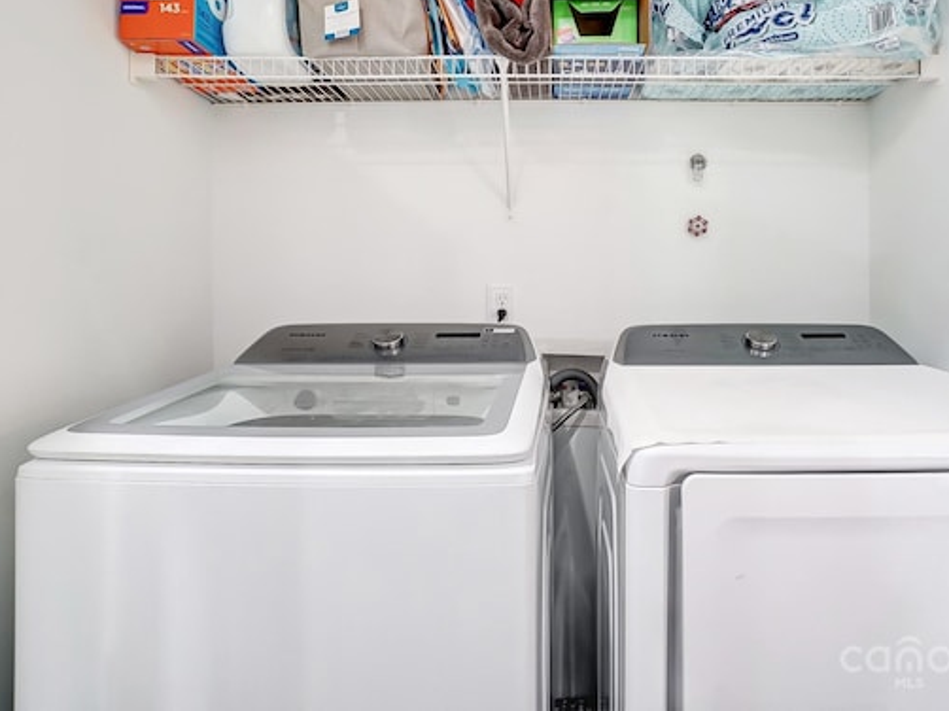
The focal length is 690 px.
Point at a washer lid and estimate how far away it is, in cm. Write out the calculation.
Pixel: (337, 401)
Edge pixels: (31, 447), (545, 382)
Size in the image = √((545 - 31)² + (447 - 382)²) = 518 px
Physical size ≈ 83.9 cm
Depth = focal length · physical size / size in the image = 690 · 83.9 / 518 = 111.8 cm
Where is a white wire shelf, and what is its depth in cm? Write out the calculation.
Pixel: (530, 76)
Edge pixels: (133, 76), (927, 76)
Size in the image = 927 - 133 = 794 px
Physical size ≈ 166.3 cm
Depth = focal length · physical size / size in the image = 690 · 166.3 / 794 = 144.5 cm
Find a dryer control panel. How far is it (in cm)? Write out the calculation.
Pixel: (759, 345)
Edge pixels: (619, 345), (914, 360)
Size in the image = √((914 - 619)² + (360 - 345)²) = 295 px
Physical size ≈ 59.0 cm
Depth = focal length · physical size / size in the image = 690 · 59.0 / 295 = 138.0 cm
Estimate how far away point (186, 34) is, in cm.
128.2
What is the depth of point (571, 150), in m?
1.65
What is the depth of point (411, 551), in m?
0.89
